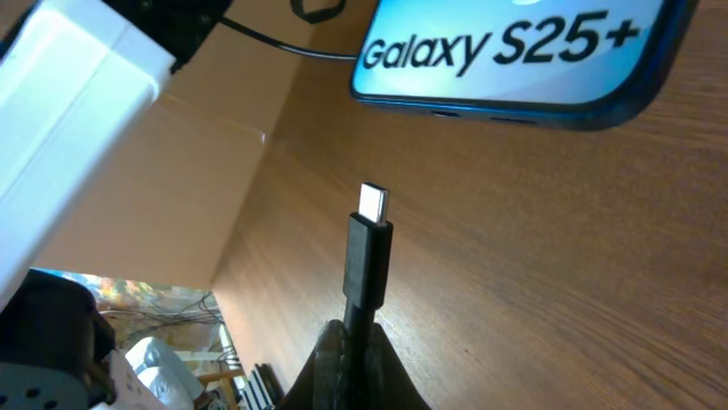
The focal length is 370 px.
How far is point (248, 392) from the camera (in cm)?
60.4
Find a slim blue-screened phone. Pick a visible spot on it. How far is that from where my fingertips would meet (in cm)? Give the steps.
Where the fingertips would meet: pixel (359, 339), depth ~ 9.5 cm
Slim blue-screened phone: pixel (549, 63), depth ~ 6.4 cm
Ahead = object depth - fingertip depth = 6.4 - 9.5 = -3.1 cm
Right of the fingertips ~ 3.3 cm
Down from the fingertips ~ -5.9 cm
Total distance = sqrt(ahead**2 + right**2 + down**2) = sqrt((-3.1)**2 + 3.3**2 + (-5.9)**2) = 7.4 cm
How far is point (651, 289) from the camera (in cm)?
25.9
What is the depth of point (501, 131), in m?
0.388
